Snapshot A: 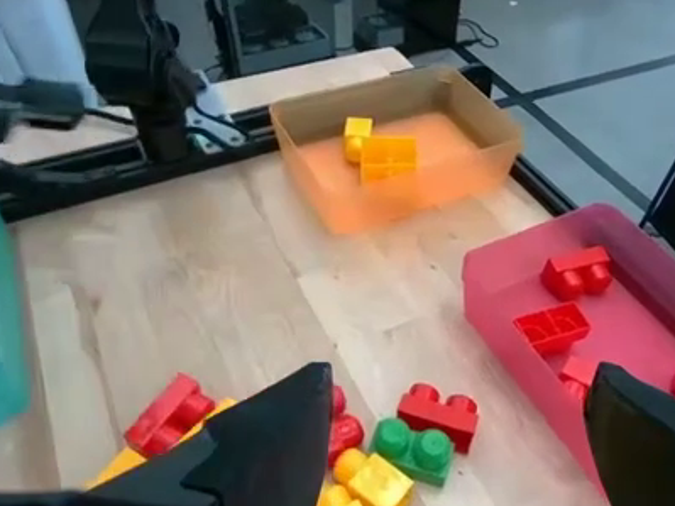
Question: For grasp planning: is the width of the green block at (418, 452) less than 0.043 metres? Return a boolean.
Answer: true

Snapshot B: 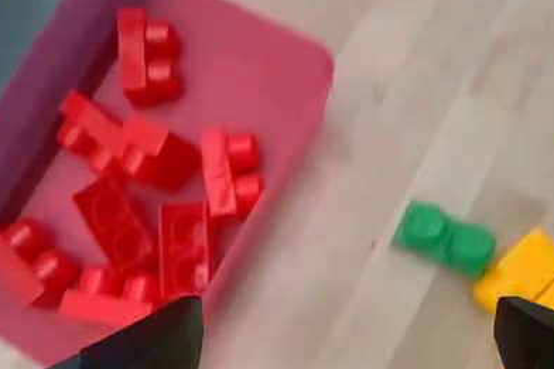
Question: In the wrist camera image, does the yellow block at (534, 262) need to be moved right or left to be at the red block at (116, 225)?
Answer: left

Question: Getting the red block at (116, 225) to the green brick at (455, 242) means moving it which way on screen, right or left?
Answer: right

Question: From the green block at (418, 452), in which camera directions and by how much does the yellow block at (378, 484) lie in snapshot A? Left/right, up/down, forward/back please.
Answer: 0.029 metres left / 0.019 metres down / 0.015 metres back

